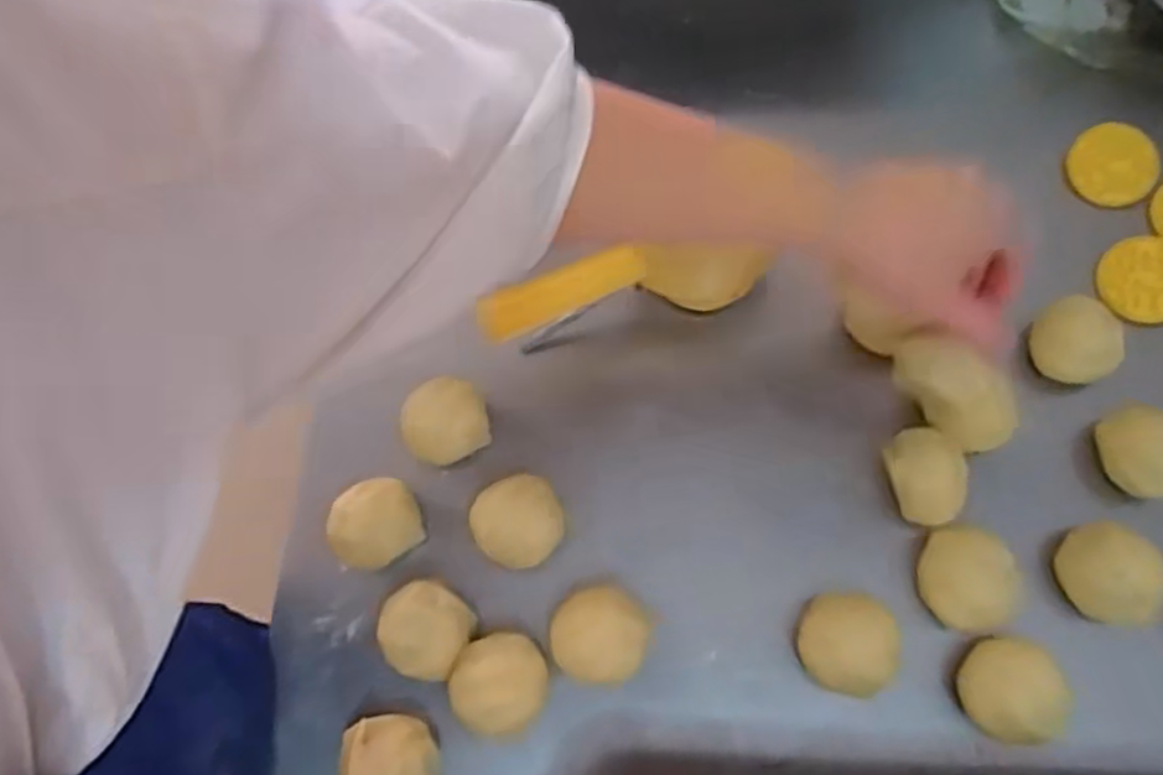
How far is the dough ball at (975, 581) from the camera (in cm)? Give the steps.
Opposite edges: (968, 526), (968, 635)
Physical span ≈ 6.4 cm
Span in pixels = 635 - 526 = 109 px
Focal length ≈ 840 px
Depth = focal length · physical span / span in pixels = 840 · 6.4 / 109 = 49.3 cm
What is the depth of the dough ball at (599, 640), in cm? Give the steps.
Opposite edges: (548, 634), (651, 634)
Physical span ≈ 6.1 cm
Span in pixels = 651 - 548 = 103 px
Depth = focal length · physical span / span in pixels = 840 · 6.1 / 103 = 49.7 cm
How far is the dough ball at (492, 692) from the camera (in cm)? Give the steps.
Opposite edges: (498, 631), (498, 738)
Physical span ≈ 6.1 cm
Span in pixels = 738 - 631 = 107 px
Depth = focal length · physical span / span in pixels = 840 · 6.1 / 107 = 47.9 cm
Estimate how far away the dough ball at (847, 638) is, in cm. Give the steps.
Opposite edges: (793, 645), (901, 645)
Physical span ≈ 6.3 cm
Span in pixels = 901 - 793 = 108 px
Depth = focal length · physical span / span in pixels = 840 · 6.3 / 108 = 49.0 cm
